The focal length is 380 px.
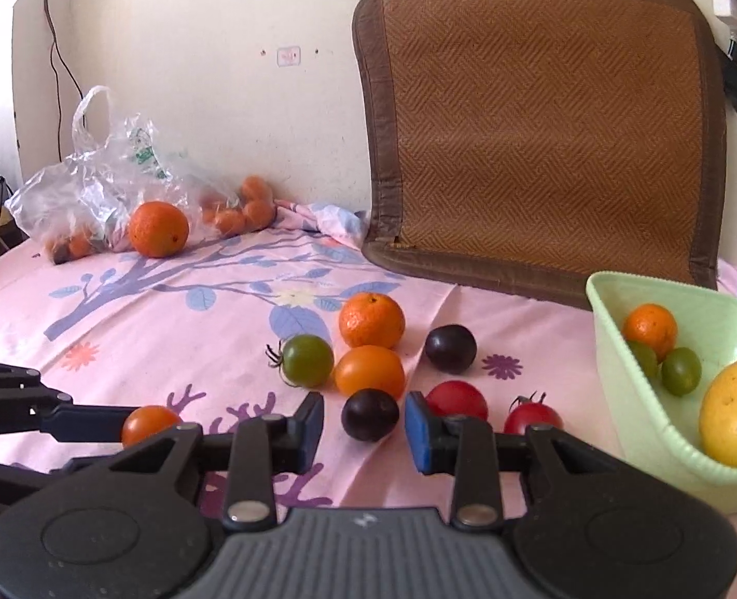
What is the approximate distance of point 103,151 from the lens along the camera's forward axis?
1.326 feet

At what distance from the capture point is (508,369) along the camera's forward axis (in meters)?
0.220

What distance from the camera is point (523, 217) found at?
0.370 metres

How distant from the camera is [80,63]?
515mm

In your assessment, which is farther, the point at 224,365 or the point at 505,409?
the point at 224,365

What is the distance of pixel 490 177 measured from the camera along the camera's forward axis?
0.367 m

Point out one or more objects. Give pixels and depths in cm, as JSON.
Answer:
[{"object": "cream wall", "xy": [205, 54], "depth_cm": 43.3}, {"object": "brown woven mat", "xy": [537, 126], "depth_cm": 32.2}]

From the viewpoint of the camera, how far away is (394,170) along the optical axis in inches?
16.23

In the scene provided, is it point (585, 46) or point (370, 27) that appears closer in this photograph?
point (585, 46)

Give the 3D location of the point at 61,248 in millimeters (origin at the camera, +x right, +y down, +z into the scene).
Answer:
(-390, -67, 377)

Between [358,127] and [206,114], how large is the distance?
0.241 meters

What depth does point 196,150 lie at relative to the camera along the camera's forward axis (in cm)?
51.1

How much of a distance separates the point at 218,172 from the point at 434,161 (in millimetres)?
319

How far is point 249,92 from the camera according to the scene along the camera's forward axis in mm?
441

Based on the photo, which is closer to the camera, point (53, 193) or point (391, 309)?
point (391, 309)

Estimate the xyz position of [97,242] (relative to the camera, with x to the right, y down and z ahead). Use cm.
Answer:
(-34.1, -7.4, 39.7)

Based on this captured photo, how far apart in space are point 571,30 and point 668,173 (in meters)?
0.165

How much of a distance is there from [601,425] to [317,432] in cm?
15.4
